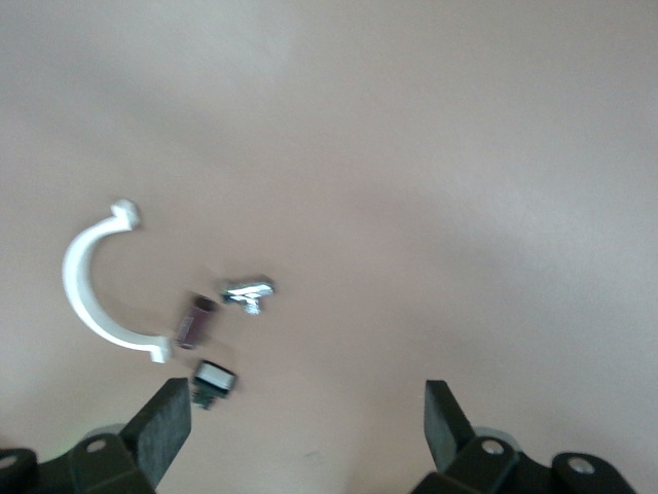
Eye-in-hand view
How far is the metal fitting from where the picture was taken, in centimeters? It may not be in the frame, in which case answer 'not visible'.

46.3cm, roughly.

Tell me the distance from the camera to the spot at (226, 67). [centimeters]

Around 40.3cm.

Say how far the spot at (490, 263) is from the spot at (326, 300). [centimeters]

Straight line: 19.8cm.

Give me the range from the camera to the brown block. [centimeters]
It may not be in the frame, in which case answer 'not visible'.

46.7cm from the camera.

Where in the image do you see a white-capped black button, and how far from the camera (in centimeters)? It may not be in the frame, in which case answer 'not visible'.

(214, 380), 49.3cm

